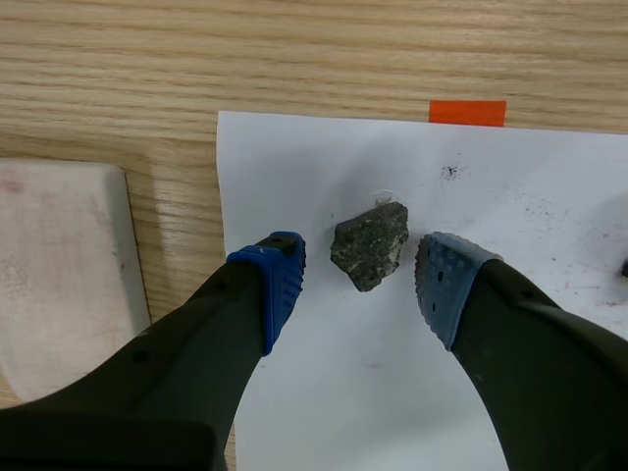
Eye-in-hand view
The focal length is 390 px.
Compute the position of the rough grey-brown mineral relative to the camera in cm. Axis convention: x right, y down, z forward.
(1.4, -0.1, 10.4)
